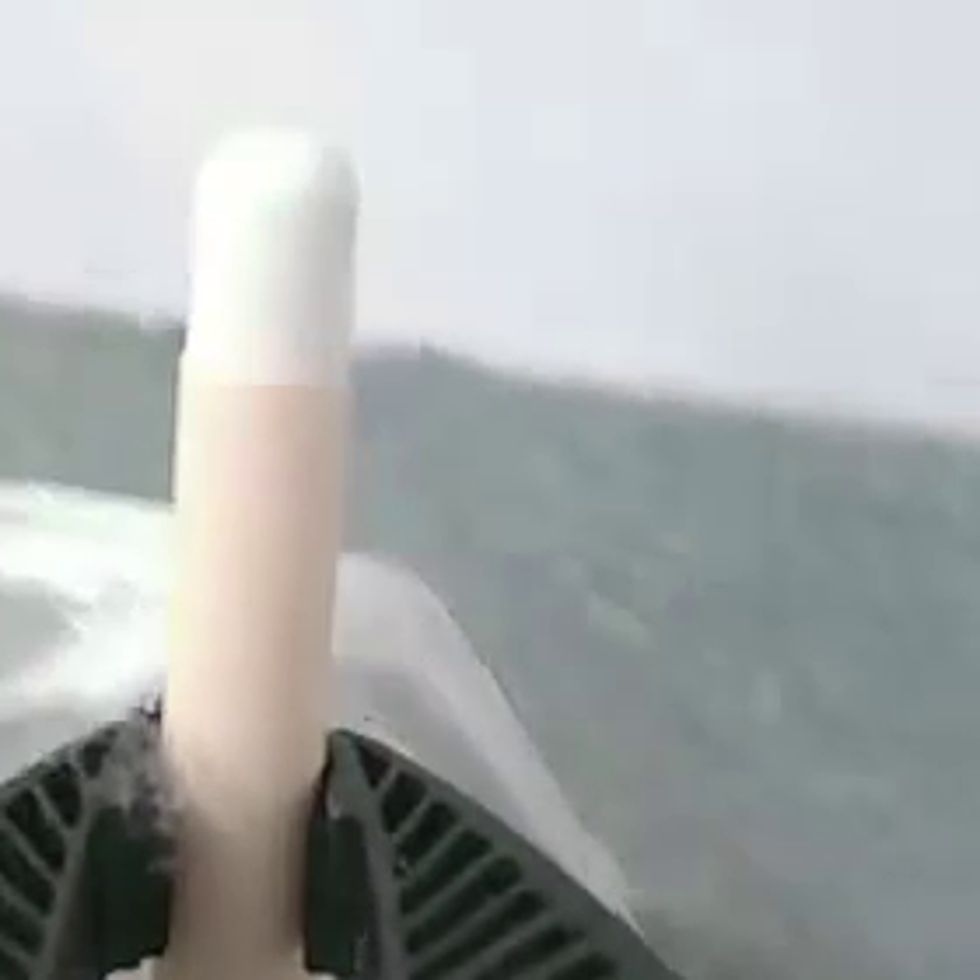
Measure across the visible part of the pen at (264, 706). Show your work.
Real size ~ 1.3 cm
Edge pixels: (163, 702), (331, 710)
Size in the image = sqrt((331 - 163)**2 + (710 - 702)**2) = 168 px
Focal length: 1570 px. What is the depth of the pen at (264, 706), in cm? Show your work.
Distance = focal length * real size / size in the image = 1570 * 1.3 / 168 = 12.1 cm
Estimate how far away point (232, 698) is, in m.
0.124
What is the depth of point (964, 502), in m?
0.563
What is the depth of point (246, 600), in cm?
12.2
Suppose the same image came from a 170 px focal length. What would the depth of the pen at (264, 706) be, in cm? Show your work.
Distance = focal length * real size / size in the image = 170 * 1.3 / 168 = 1.3 cm
